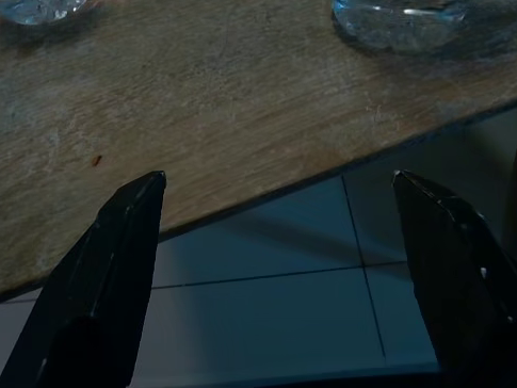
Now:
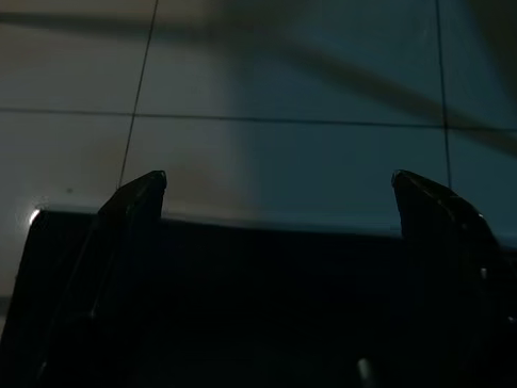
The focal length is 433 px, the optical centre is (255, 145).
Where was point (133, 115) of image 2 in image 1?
hidden
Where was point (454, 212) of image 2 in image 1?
on the gripper
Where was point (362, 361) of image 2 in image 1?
out of view
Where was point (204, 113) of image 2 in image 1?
hidden
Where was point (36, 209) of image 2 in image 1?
out of view
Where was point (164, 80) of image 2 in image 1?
hidden
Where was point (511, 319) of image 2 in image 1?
on the gripper
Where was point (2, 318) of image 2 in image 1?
out of view
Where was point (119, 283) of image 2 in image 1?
on the gripper
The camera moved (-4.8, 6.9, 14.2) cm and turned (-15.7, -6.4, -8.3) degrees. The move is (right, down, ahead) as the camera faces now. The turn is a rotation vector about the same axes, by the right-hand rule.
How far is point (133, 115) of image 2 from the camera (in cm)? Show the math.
Match in image 1: hidden, so can't triangulate
Depth by eye ≈ 71.3 cm
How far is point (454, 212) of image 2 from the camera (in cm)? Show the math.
Match in image 1: it moves with the camera, so can't triangulate
Depth by eye ≈ 8.3 cm
